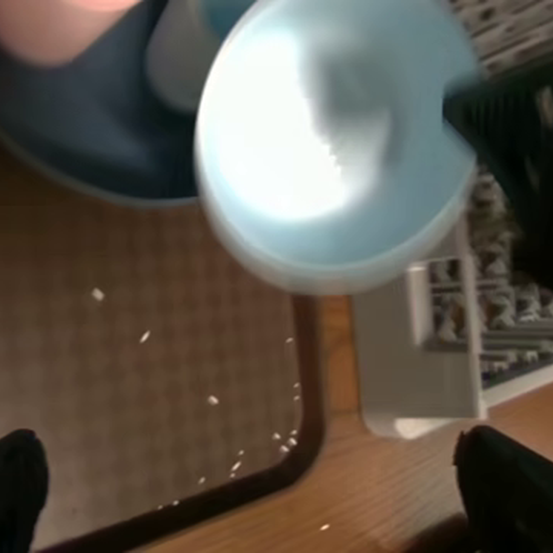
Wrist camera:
Query: Which direction, right or left, would the pink cup at (45, 29) travel in this view if relocated to the gripper's other side?
A. left B. right
Result: B
Query: Does the pink cup at (45, 29) fall inside the right half of the frame?
A. yes B. no
Result: B
